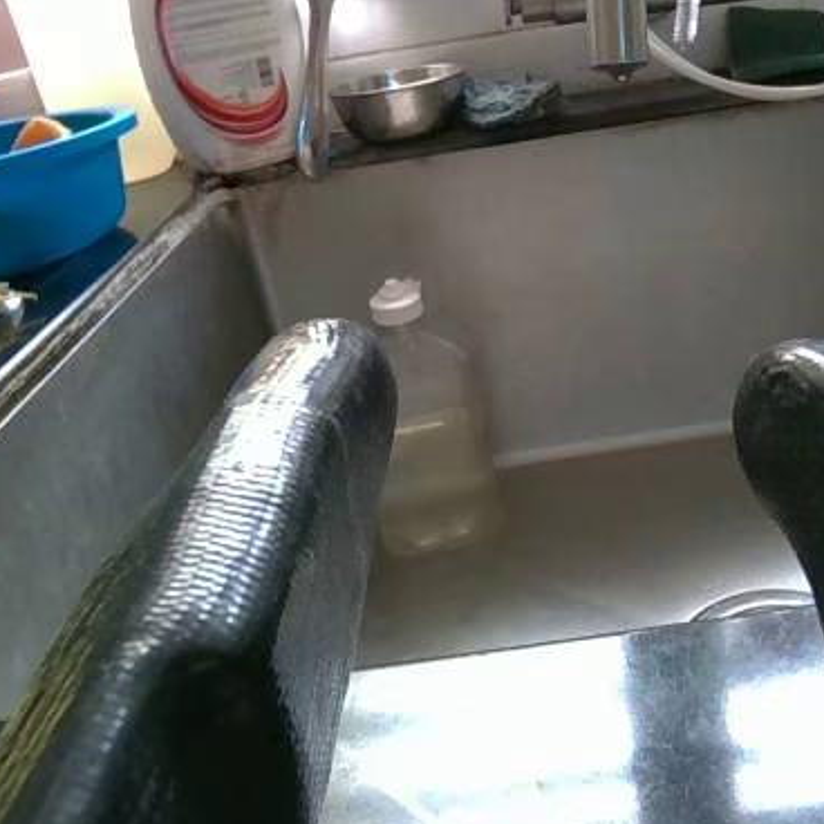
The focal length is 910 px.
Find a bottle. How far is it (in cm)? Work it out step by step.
Position in the image: (428, 433)
Edges: (430, 328), (439, 550)
Apparent size = sqrt((439 - 430)**2 + (550 - 328)**2) = 222 px
Real size ~ 13.6 cm
Distance = focal length * real size / apparent size = 910 * 13.6 / 222 = 55.7 cm
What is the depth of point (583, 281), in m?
0.569
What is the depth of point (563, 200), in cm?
54.9
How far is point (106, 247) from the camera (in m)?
0.436
